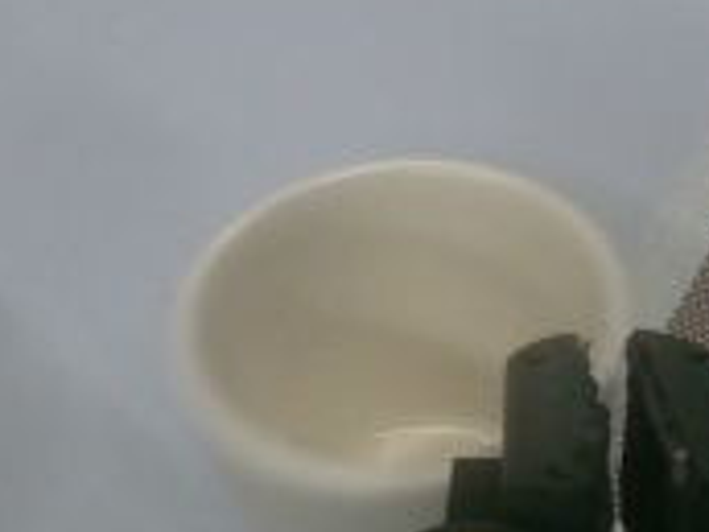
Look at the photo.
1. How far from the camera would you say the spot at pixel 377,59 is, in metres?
0.237 m.
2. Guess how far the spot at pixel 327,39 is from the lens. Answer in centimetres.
24.2 cm.
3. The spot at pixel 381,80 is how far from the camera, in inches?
9.2 in.
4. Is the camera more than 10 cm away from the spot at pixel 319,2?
Yes.
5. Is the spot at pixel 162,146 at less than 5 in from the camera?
No.
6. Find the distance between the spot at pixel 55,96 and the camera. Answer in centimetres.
25.1 cm.
